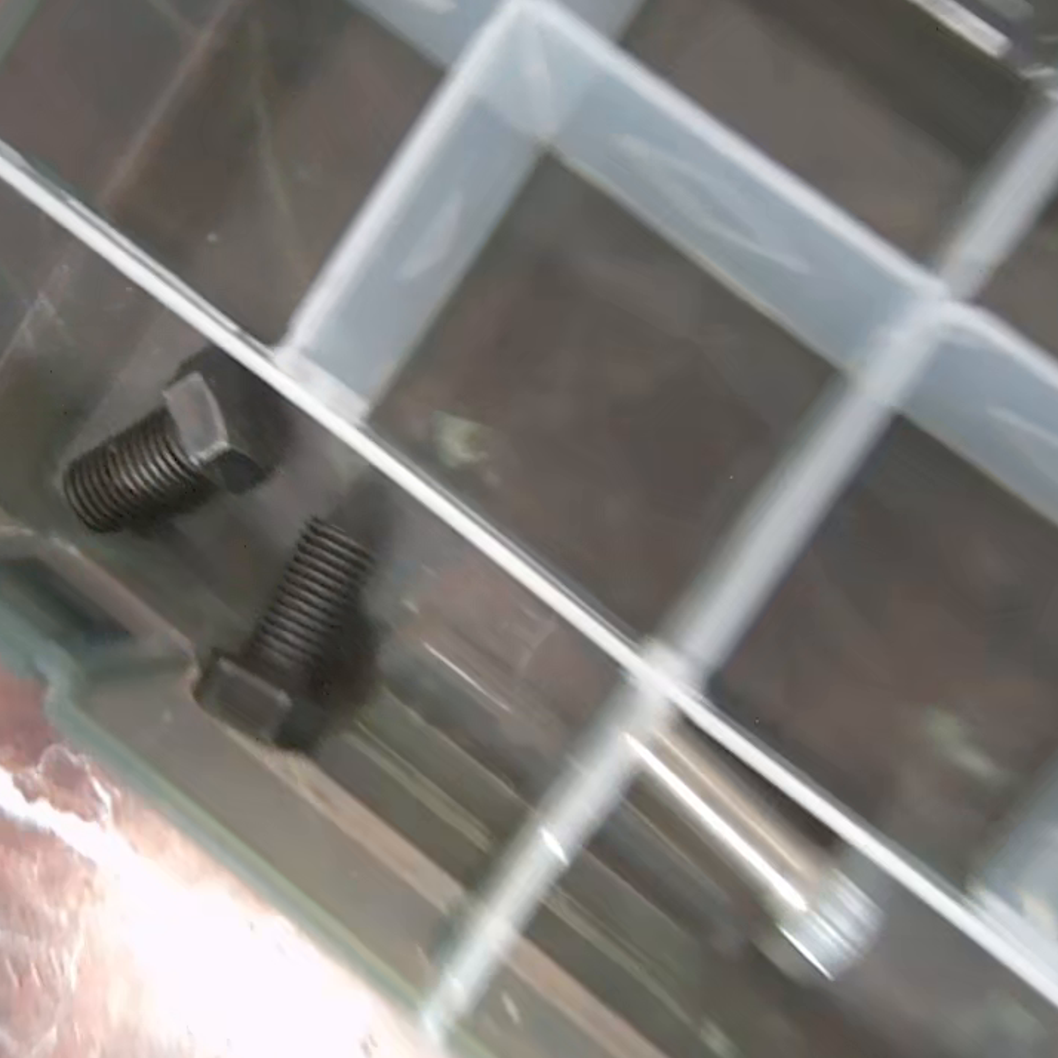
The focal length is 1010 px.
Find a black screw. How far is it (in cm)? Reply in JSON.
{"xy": [260, 686], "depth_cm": 18.6}
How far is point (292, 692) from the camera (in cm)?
18.8
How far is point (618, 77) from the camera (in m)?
0.146
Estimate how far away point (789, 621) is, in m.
0.196
